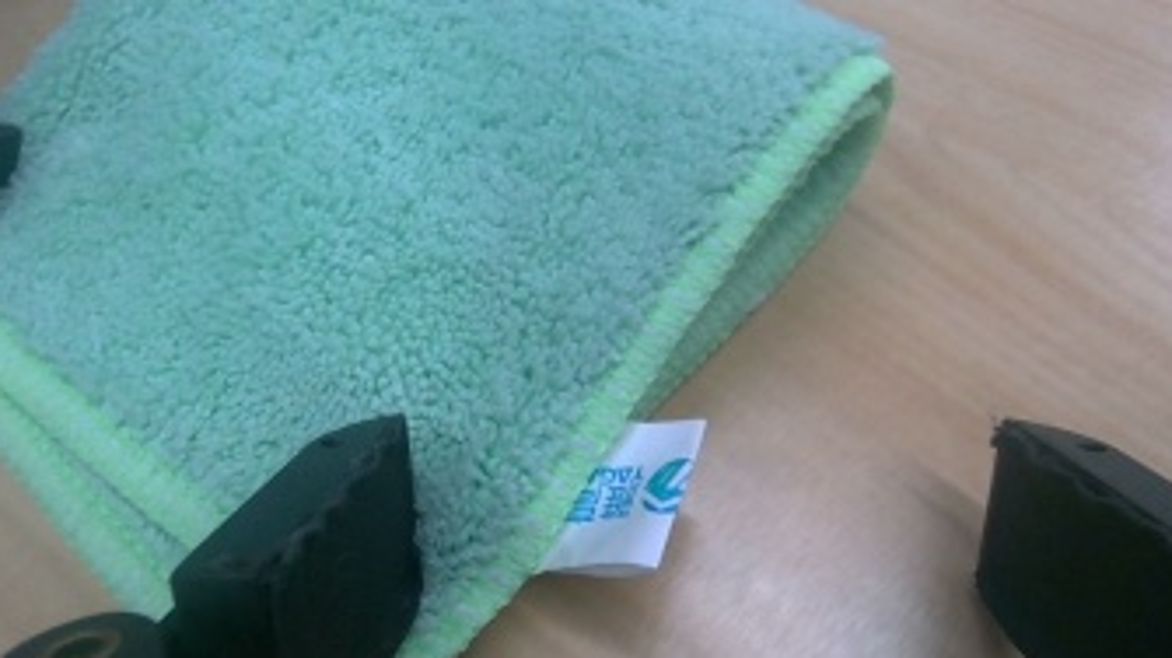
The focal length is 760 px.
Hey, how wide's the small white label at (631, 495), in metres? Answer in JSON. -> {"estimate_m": 0.011}
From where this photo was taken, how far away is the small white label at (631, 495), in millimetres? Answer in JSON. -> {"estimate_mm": 89}
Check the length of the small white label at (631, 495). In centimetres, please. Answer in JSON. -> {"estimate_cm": 1.9}
